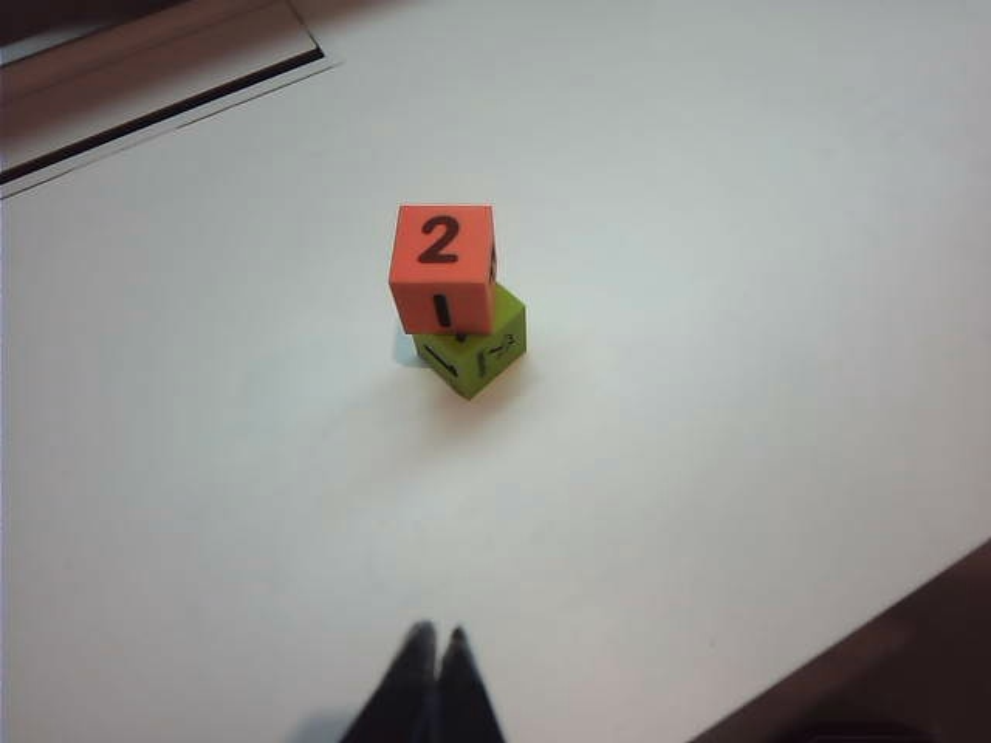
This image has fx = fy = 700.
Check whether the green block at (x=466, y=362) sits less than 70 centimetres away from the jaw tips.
yes

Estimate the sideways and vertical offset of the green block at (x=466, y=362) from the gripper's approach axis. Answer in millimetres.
left 18 millimetres, down 110 millimetres

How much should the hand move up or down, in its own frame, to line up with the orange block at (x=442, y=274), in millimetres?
down 51 millimetres

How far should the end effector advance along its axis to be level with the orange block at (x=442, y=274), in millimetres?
274 millimetres

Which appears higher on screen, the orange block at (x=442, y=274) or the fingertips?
the orange block at (x=442, y=274)

